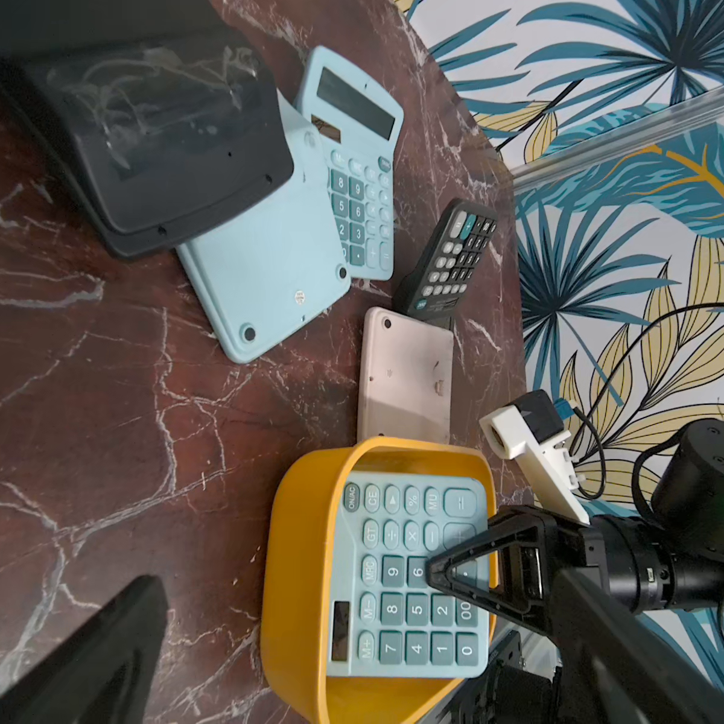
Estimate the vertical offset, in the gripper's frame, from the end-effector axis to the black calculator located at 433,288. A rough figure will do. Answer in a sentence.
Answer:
The up/down move of the end effector in its own frame that lines it up with the black calculator located at 433,288 is 3 cm down.
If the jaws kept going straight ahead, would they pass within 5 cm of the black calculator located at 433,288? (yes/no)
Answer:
no
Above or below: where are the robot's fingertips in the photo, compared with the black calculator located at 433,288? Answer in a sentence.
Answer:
The robot's fingertips appear below the black calculator located at 433,288 in the photo.
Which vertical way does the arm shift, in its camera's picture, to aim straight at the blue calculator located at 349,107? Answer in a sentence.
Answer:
To line up on the blue calculator located at 349,107, the camera view shows the gripper should go up.
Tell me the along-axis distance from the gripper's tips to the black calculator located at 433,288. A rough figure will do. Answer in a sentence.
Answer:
Only counting the approach direction, the black calculator located at 433,288 is forward of the fingertip plane by 33 cm.
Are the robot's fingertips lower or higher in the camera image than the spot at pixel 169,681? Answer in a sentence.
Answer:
The robot's fingertips are higher in the camera image.
